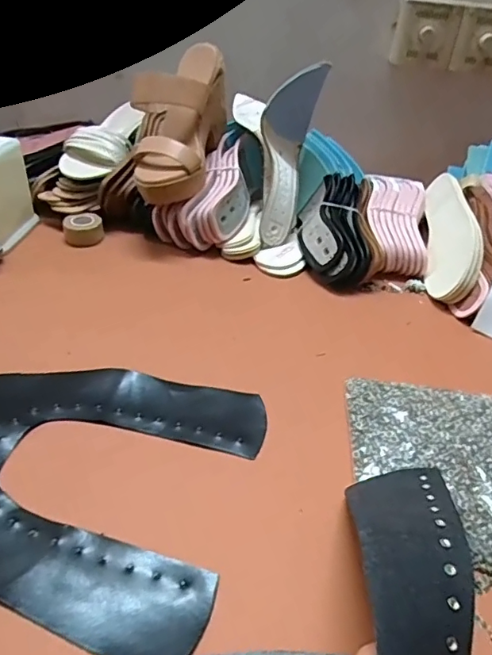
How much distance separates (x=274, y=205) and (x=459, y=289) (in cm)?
25.0

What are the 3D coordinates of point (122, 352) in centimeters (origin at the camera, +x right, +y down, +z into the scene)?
(-12.4, 2.5, 51.8)

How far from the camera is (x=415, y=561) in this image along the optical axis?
26.7cm

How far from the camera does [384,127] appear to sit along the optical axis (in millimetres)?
884

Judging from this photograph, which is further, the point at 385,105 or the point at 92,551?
the point at 385,105

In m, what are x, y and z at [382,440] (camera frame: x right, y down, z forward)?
(0.113, 0.094, 0.428)

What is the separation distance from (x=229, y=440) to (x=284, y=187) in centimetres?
38.1

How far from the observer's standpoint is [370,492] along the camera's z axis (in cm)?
35.1

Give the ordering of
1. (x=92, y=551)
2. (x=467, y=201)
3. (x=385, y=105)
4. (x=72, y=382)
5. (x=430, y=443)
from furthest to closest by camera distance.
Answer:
1. (x=385, y=105)
2. (x=467, y=201)
3. (x=72, y=382)
4. (x=430, y=443)
5. (x=92, y=551)

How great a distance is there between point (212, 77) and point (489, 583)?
622 mm

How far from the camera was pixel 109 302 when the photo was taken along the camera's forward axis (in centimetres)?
58.3

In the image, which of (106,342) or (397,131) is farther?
(397,131)

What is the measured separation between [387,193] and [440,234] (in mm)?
94

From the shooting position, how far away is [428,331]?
581 millimetres

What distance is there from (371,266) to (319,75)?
243 millimetres

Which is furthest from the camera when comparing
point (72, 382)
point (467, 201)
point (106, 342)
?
point (467, 201)

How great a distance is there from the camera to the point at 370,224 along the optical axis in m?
0.66

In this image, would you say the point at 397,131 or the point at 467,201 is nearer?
the point at 467,201

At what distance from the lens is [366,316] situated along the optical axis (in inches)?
24.20

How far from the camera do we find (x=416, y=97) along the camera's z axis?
840 millimetres

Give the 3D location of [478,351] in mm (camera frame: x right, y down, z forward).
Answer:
(248, 26, 551)

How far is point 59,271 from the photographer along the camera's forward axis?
0.61 metres

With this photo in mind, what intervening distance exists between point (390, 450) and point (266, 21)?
0.70 meters
